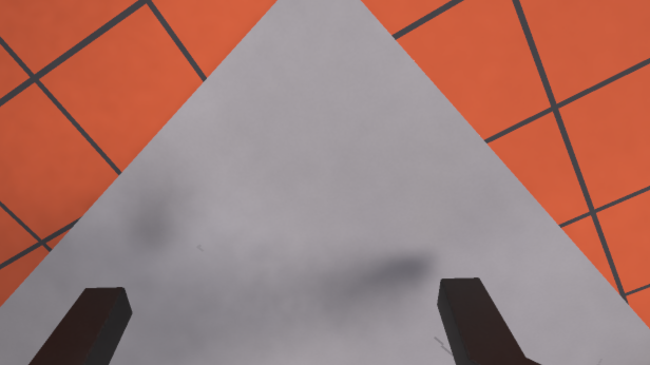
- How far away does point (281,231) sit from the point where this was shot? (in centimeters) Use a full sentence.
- Point (281,231) lies at roughly 11.9cm from the camera.
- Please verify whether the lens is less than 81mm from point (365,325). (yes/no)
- no
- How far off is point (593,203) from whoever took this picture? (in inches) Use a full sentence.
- Point (593,203) is at a depth of 4.5in.
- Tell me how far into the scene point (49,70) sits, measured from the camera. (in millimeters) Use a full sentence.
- Along the camera's viewing axis, point (49,70) is 100mm out.
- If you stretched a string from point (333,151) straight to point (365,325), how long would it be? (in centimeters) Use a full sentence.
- The distance of point (333,151) from point (365,325) is about 5.8cm.
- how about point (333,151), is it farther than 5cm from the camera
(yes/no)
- yes
